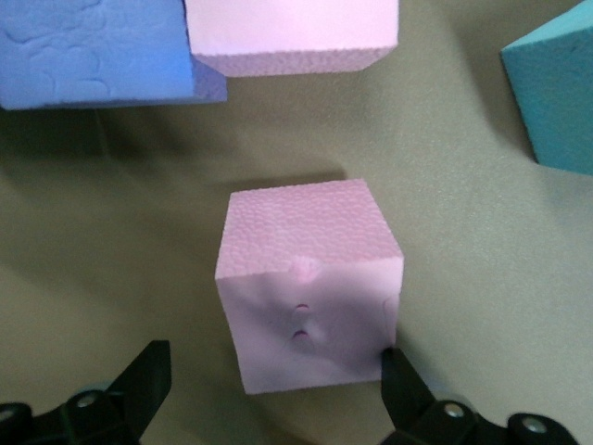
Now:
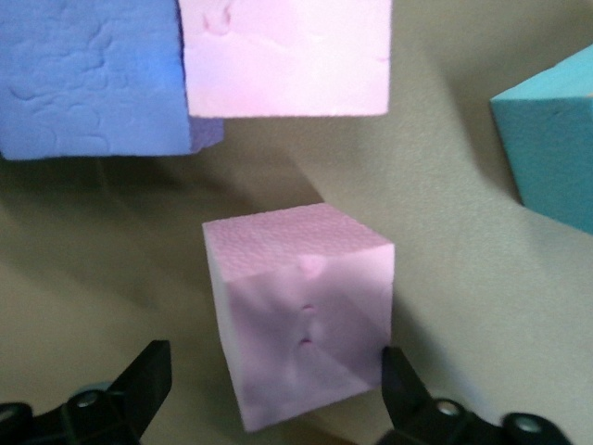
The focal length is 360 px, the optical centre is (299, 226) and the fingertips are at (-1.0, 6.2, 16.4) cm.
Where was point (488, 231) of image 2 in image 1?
[501, 191]
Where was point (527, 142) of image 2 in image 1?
[541, 89]
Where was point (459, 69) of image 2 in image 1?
[467, 20]
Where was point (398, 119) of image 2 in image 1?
[406, 74]
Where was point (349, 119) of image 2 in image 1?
[355, 71]
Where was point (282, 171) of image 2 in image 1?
[289, 133]
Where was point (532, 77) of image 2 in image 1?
[546, 23]
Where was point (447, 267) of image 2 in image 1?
[460, 230]
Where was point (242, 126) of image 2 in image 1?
[247, 85]
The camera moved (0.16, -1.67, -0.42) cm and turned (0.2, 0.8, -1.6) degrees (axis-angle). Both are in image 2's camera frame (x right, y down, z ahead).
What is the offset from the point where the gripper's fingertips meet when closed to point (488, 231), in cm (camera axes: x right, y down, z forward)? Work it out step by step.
Match in image 1: (501, 191)
Lens distortion: small
With the camera's turn undone = (501, 191) rotated by (-0.2, -0.8, 1.6) degrees = (495, 198)
Shift in y = 198 - 231 = -33 px
Pixels from centre = 198 - 226 = -28 px
Depth = (focal length * move down - pixels from centre * move ahead) / shift = (360 * (-1.67) - (-28) * (-0.42)) / (-33) = (-601.2 - 11.76) / (-33) = -612.96 / (-33) = 18.6 cm
Right of the camera = (x - centre x) * depth / focal length = (488 - 299) * 18.6 / 360 = 9.8 cm
Down from the camera = (y - centre y) * depth / focal length = (231 - 226) * 18.6 / 360 = 0.3 cm
From the fingertips = (right, down, depth) - fingertips = (9.8, 0.3, 18.6) - (-1.0, 6.2, 16.4) = (10.8, -5.9, 2.2) cm
Would closing now pinch that exact spot? no
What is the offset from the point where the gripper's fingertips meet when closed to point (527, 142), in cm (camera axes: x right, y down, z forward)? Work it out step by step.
Match in image 1: (541, 89)
Lens distortion: small
With the camera's turn undone = (541, 89) rotated by (-0.2, -0.8, 1.6) degrees = (537, 98)
Shift in y = 98 - 142 = -44 px
Pixels from centre = 98 - 226 = -128 px
Depth = (focal length * move down - pixels from centre * move ahead) / shift = (360 * (-1.67) - (-128) * (-0.42)) / (-44) = (-601.2 - 53.76) / (-44) = -654.96 / (-44) = 14.9 cm
Right of the camera: about 9.6 cm
Down from the camera: about -3.5 cm
From the fingertips = (right, down, depth) - fingertips = (9.6, -3.5, 14.9) - (-1.0, 6.2, 16.4) = (10.6, -9.7, -1.5) cm
Would closing now pinch that exact spot? no
